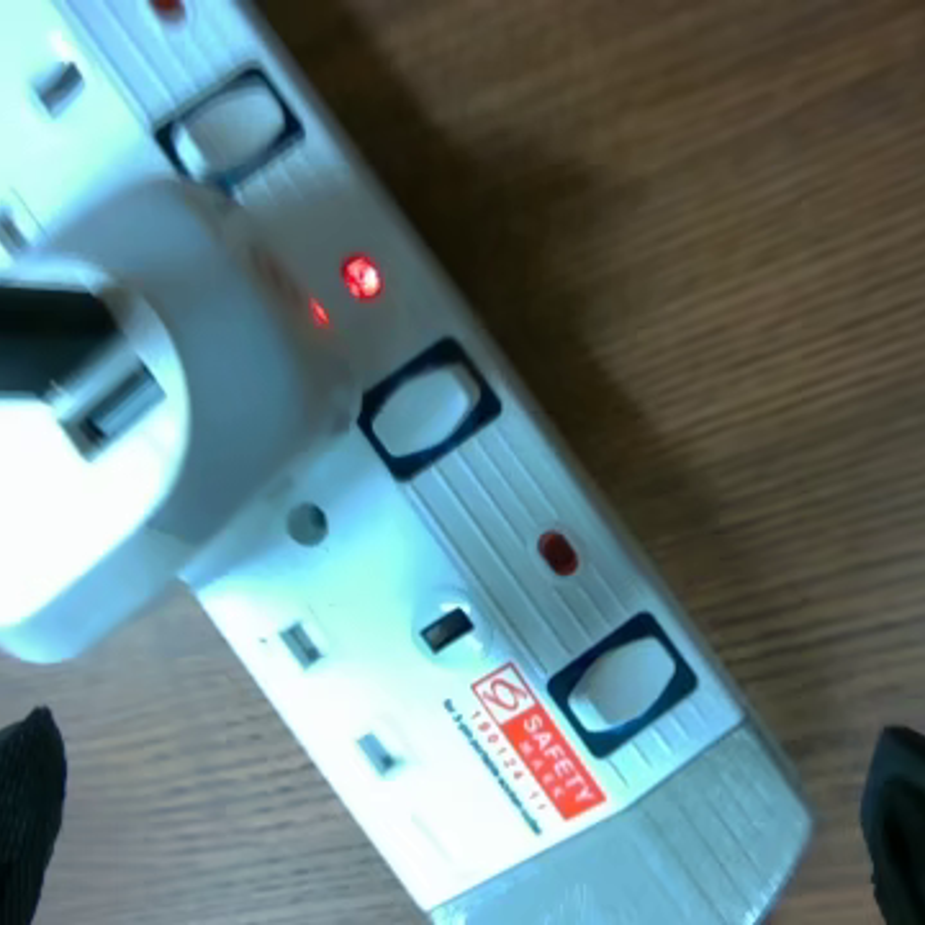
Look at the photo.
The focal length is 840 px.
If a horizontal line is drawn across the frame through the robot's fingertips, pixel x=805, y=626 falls above it.
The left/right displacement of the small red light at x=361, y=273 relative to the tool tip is 0.017 m to the left.
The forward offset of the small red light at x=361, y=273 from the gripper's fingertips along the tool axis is 0.064 m.
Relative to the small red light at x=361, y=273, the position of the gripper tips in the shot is lower.
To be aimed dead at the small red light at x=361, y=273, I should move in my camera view up.
